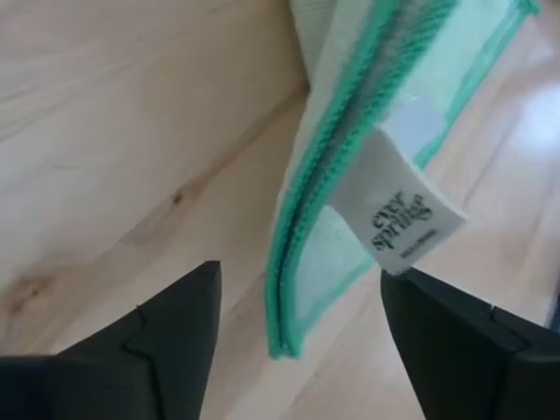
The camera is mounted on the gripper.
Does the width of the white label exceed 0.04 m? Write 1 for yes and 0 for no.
0
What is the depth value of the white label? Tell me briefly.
Approximately 0.083 m.
